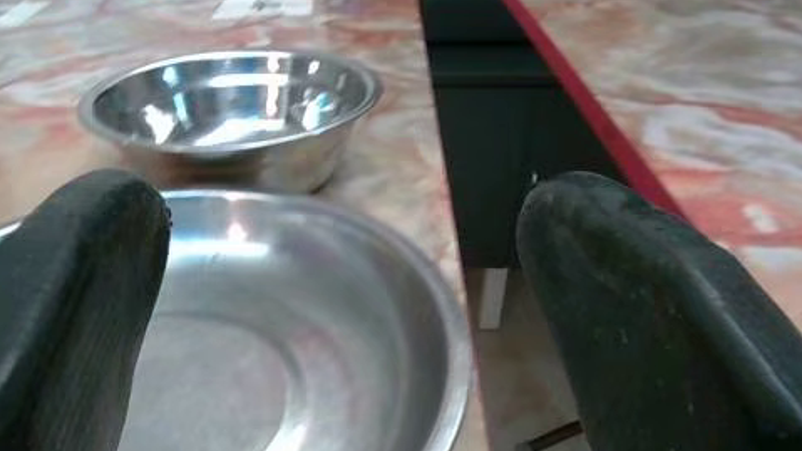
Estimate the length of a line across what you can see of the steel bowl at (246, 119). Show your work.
Real span ≈ 12.9 cm
Edges: (79, 113), (351, 124)
Span in pixels = √((351 − 79)² + (124 − 113)²) = 272 px
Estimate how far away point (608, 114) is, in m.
0.394
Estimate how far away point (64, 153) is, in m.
0.395
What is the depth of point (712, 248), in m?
0.069
